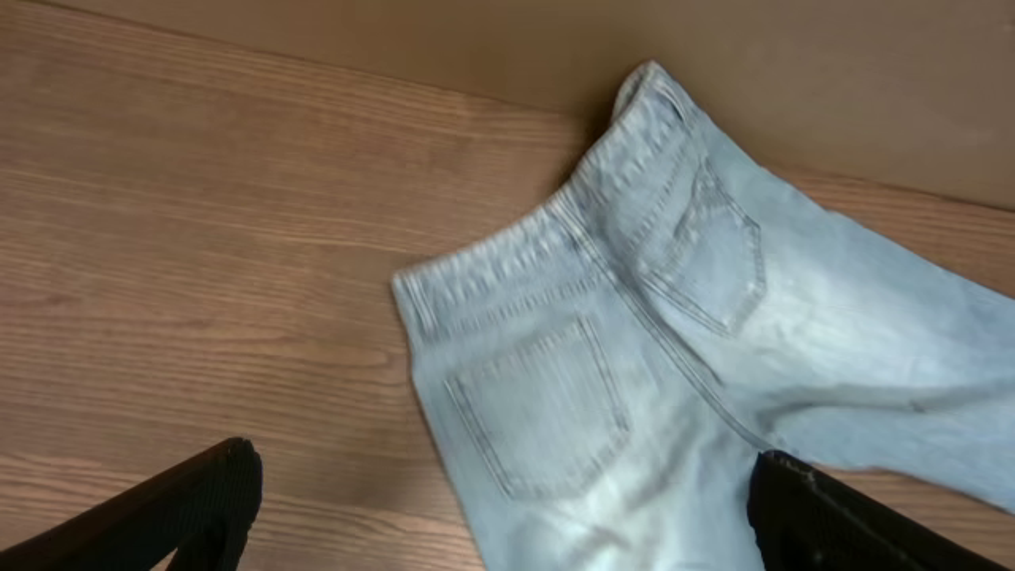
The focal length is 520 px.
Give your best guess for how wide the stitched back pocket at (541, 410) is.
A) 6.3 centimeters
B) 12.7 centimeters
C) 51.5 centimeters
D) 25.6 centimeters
B) 12.7 centimeters
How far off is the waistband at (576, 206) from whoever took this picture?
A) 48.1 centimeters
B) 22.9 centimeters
A) 48.1 centimeters
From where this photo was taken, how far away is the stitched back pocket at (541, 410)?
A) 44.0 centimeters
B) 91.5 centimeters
A) 44.0 centimeters
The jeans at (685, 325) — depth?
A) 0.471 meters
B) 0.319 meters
A) 0.471 meters
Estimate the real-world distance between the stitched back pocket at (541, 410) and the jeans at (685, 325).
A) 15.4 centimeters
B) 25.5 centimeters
A) 15.4 centimeters
